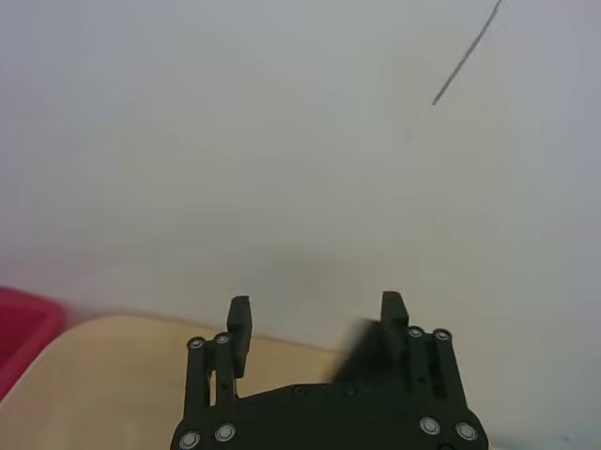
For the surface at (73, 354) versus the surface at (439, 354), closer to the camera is the surface at (439, 354).
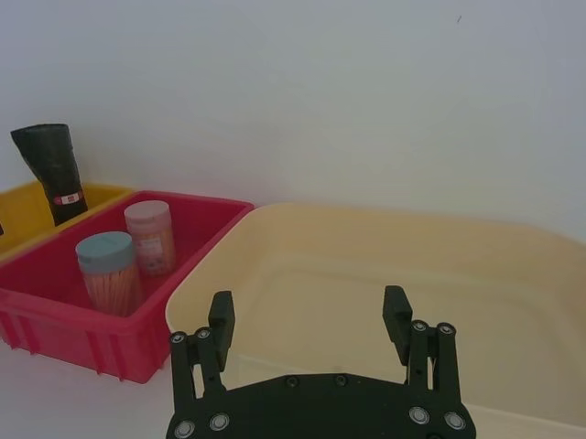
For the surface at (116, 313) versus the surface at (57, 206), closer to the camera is the surface at (116, 313).
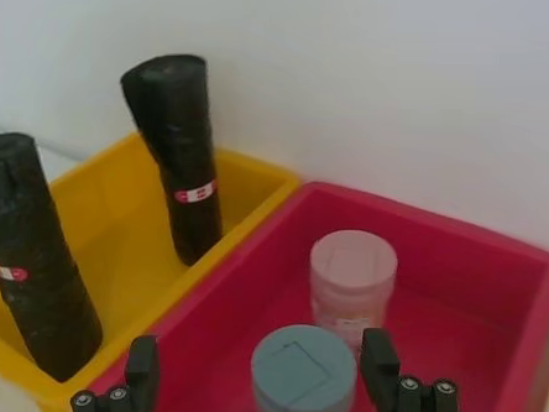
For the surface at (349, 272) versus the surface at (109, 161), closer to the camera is the surface at (349, 272).
